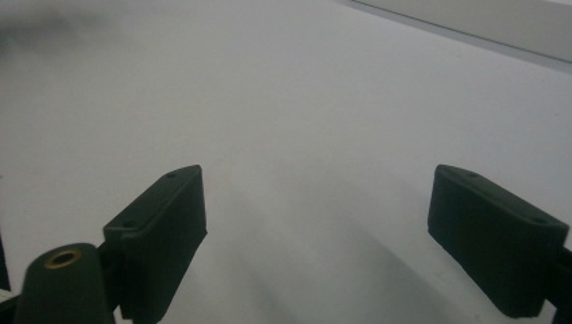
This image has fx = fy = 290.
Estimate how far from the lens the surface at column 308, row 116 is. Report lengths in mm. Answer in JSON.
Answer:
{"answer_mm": 177}
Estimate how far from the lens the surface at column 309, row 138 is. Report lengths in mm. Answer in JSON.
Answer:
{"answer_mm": 165}
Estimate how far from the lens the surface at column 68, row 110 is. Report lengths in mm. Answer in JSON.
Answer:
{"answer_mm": 208}
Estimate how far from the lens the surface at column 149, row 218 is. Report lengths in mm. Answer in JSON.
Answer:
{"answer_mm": 63}
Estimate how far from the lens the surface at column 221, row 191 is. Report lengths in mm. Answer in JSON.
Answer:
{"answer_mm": 147}
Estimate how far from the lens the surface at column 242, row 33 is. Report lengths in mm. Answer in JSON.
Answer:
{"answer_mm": 258}
